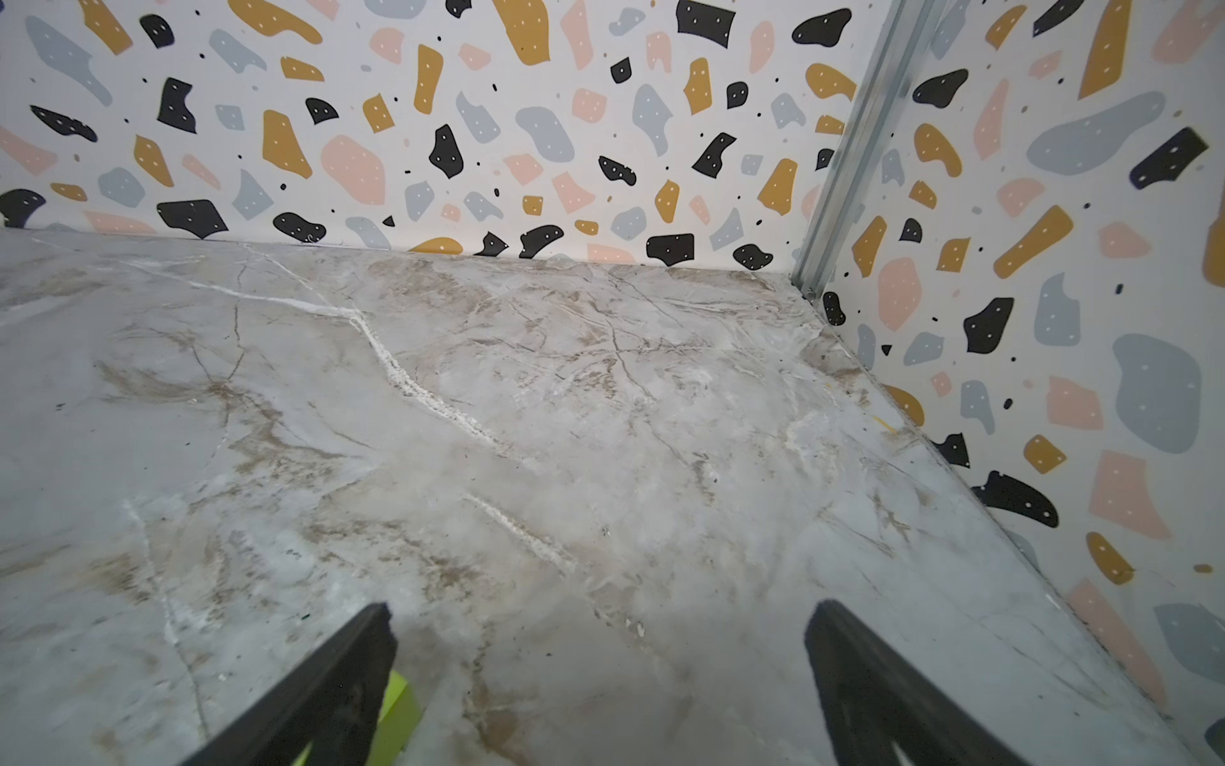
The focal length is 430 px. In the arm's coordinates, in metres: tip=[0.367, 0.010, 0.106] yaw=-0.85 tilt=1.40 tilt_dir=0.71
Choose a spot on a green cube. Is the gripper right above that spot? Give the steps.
Green cube: at (397, 709)
Going straight down, the gripper lands at: (574, 763)
Offset right in the image: about -0.057 m
Offset up in the image: about 0.005 m
Image right, in the arm's axes = (cos(yaw), sin(yaw)) = (cos(-0.85), sin(-0.85)) = (0.660, -0.751)
Image up, in the arm's axes = (-sin(yaw), cos(yaw)) = (0.751, 0.660)
Move = offset right * image right + offset up * image up = -0.057 * (0.660, -0.751) + 0.005 * (0.751, 0.660) = (-0.034, 0.046) m
New position = tip + move = (0.367, 0.010) + (-0.034, 0.046) = (0.333, 0.056) m
Distance to move = sqrt((-0.034)^2 + 0.046^2) = 0.057 m
Lined up (within 0.02 m)? 0.057 >= 0.02, so no
